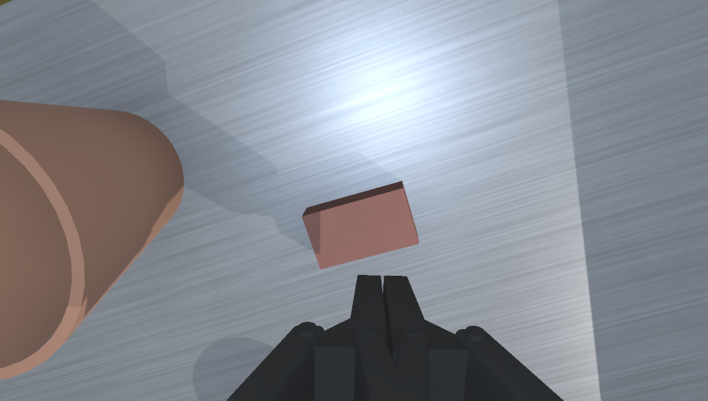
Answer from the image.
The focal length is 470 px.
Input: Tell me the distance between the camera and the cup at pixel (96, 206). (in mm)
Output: Roughly 112 mm
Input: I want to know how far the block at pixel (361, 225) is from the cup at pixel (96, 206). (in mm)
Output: Roughly 85 mm
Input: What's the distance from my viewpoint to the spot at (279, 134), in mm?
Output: Roughly 171 mm
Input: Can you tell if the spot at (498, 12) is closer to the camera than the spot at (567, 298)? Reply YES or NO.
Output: YES
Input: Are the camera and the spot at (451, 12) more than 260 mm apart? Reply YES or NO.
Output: NO
